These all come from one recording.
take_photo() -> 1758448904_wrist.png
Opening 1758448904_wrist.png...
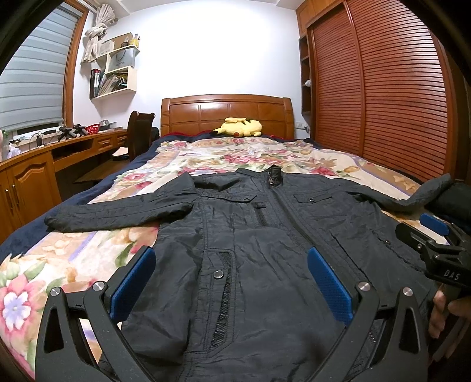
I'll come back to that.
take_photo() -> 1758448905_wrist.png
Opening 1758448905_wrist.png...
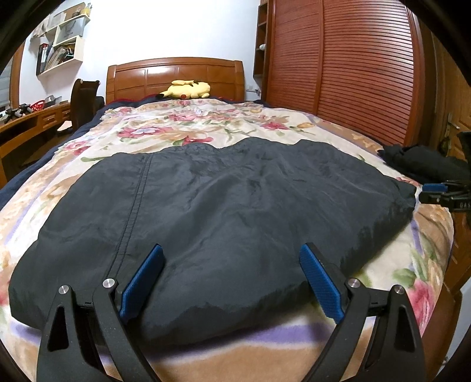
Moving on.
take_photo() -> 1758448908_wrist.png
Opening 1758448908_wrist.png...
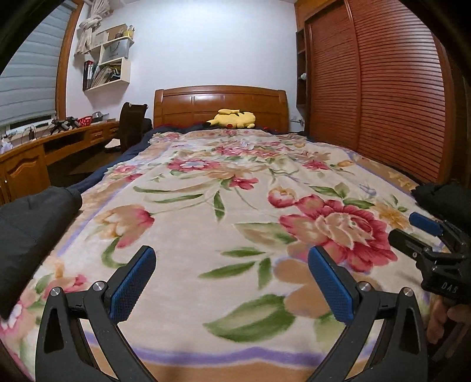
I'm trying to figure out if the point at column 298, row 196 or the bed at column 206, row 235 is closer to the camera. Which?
Of the bed at column 206, row 235 and the point at column 298, row 196, the one nearer the lens is the bed at column 206, row 235.

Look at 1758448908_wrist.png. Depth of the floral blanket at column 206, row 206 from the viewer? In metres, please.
The distance between the camera and the floral blanket at column 206, row 206 comes out to 0.41m.

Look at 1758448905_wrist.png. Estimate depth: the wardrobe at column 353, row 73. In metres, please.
The camera is separated from the wardrobe at column 353, row 73 by 0.69m.

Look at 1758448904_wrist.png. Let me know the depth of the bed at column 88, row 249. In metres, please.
The depth at the bed at column 88, row 249 is 0.26m.

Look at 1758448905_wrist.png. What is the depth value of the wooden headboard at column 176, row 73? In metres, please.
By my estimate, the wooden headboard at column 176, row 73 is 1.42m from the camera.

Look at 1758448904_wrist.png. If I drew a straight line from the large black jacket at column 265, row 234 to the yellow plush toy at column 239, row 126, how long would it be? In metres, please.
The large black jacket at column 265, row 234 and the yellow plush toy at column 239, row 126 sit about 1.53m from each other.

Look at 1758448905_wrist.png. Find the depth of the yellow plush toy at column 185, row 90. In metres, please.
From where the picture was taken, the yellow plush toy at column 185, row 90 is about 1.39m away.

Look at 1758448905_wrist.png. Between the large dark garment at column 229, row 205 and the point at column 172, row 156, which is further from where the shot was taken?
Of the point at column 172, row 156 and the large dark garment at column 229, row 205, the one with the larger depth is the point at column 172, row 156.

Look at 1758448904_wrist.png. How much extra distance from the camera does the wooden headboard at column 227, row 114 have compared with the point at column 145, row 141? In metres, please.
Behind the point at column 145, row 141, at a greater camera distance, sits the wooden headboard at column 227, row 114, by 0.43m.

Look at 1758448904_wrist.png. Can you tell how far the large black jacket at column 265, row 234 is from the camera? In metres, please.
The large black jacket at column 265, row 234 lies at roughly 0.31m from the camera.

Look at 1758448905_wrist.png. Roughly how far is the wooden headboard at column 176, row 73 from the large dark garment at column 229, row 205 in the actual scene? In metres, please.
Between the wooden headboard at column 176, row 73 and the large dark garment at column 229, row 205, the distance is 1.82m.

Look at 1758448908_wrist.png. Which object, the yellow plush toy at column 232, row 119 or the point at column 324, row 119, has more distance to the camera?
Checking the yellow plush toy at column 232, row 119 against the point at column 324, row 119, the farther from the camera turns out to be the yellow plush toy at column 232, row 119.

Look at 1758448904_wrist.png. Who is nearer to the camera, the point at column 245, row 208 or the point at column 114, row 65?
Of the point at column 245, row 208 and the point at column 114, row 65, the one in front from the camera's view is the point at column 245, row 208.

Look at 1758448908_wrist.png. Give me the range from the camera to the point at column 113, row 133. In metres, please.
From where the picture was taken, the point at column 113, row 133 is about 1.49m away.

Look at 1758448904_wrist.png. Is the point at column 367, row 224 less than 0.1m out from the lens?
no

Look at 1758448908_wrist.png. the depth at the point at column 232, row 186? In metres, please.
The camera is separated from the point at column 232, row 186 by 0.52m.

